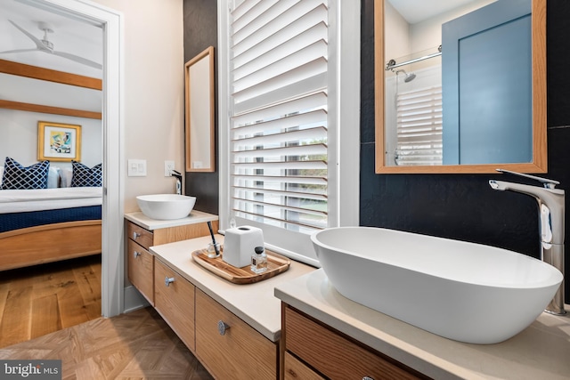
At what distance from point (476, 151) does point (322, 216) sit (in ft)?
2.07

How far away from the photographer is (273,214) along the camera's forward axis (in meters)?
1.56

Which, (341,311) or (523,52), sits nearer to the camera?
(341,311)

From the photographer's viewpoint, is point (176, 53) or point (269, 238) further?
point (176, 53)

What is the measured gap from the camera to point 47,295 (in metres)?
2.36

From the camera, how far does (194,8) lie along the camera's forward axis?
2.18 m

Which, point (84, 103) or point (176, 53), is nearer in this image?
point (176, 53)

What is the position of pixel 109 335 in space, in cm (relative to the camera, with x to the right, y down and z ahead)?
(-113, 93, 176)

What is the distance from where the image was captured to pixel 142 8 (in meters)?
2.11

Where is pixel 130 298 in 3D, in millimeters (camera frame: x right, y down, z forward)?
(-1168, 822, 2062)

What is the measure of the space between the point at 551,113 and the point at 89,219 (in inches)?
153

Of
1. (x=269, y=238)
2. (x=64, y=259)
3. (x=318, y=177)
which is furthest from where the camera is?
(x=64, y=259)

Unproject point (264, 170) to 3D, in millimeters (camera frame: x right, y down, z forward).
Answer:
(-125, -117, 1629)

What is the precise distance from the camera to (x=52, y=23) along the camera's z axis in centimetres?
269

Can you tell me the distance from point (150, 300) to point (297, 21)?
1767 mm

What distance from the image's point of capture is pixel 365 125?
3.59 ft

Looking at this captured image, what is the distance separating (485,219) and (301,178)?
0.75 metres

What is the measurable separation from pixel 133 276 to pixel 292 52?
1840 millimetres

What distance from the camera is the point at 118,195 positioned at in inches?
79.0

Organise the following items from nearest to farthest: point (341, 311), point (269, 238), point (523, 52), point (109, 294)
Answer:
1. point (341, 311)
2. point (523, 52)
3. point (269, 238)
4. point (109, 294)

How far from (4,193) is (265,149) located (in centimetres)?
356

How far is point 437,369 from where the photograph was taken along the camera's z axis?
0.46 m

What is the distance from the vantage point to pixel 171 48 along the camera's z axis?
2.27m
